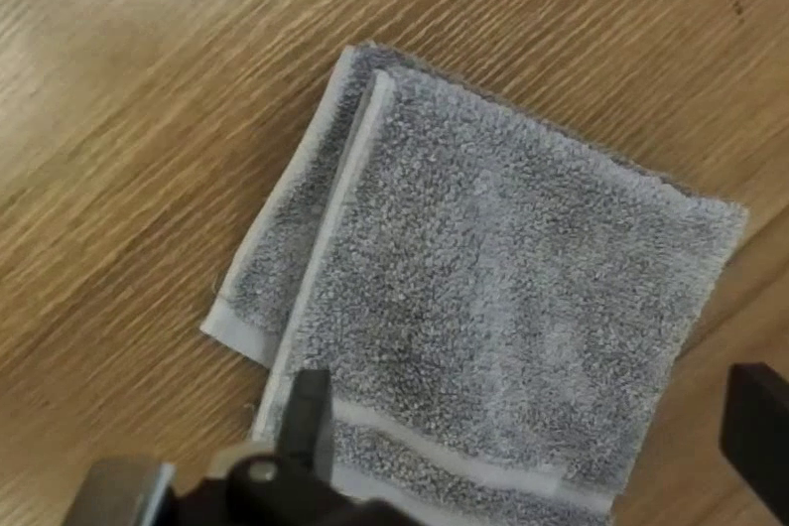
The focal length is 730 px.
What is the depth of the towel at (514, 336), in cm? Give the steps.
Physical size ≈ 19.0 cm
Edges: (256, 220), (656, 401)
Size in the image = √((656 − 256)² + (401 − 220)²) = 439 px
Depth = focal length × physical size ÷ size in the image = 730 × 19.0 ÷ 439 = 31.6 cm
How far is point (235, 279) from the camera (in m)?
0.288
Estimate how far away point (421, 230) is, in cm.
28.5
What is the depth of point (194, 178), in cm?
27.5
